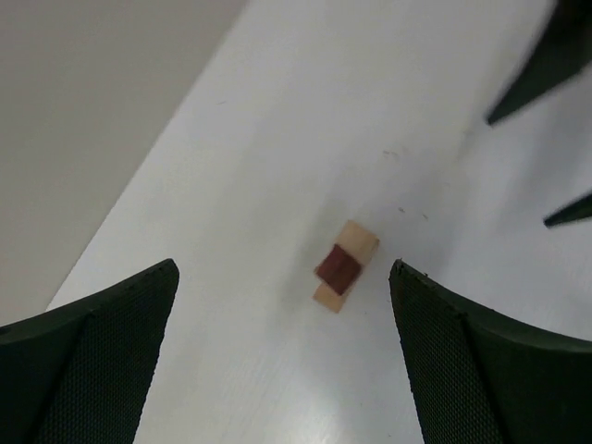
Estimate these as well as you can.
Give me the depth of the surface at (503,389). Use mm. 68 millimeters
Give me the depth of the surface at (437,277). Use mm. 374 millimeters
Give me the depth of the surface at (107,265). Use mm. 431 millimeters
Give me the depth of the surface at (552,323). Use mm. 346 millimeters
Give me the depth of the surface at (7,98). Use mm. 299 millimeters
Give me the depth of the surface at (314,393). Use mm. 357 millimeters
